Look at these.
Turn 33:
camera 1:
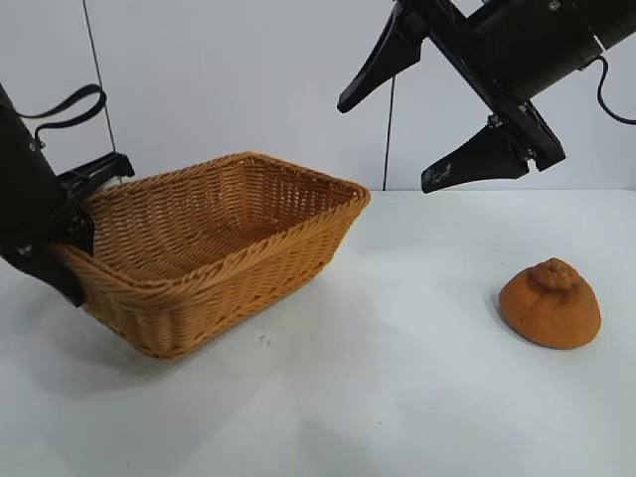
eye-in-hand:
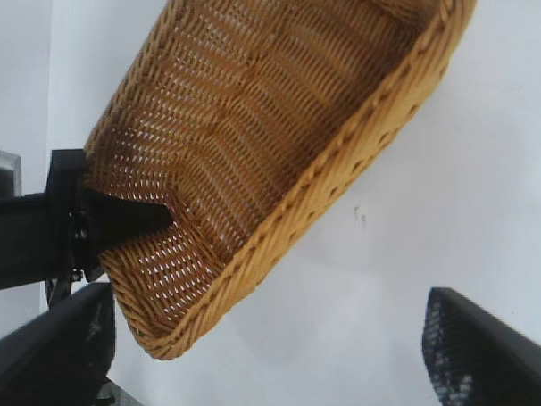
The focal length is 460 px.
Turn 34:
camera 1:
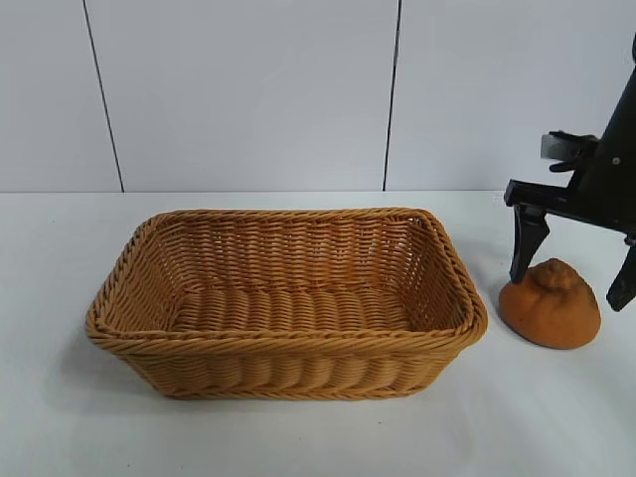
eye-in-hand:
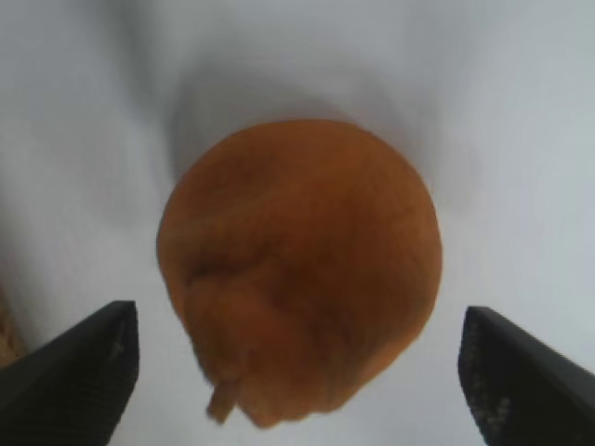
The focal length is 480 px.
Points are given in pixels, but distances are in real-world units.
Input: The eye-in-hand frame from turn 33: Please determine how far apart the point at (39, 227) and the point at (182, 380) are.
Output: 23.5 cm
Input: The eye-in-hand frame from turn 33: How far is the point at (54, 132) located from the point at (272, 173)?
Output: 44.2 cm
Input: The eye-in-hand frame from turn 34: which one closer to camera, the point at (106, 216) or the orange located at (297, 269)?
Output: The orange located at (297, 269)
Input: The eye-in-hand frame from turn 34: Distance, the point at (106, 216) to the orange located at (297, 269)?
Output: 9.7 cm
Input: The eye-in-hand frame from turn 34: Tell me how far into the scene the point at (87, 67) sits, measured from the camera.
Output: 16.4 cm
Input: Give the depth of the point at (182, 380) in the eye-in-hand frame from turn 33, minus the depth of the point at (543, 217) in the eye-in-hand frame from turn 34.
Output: 30.5 cm
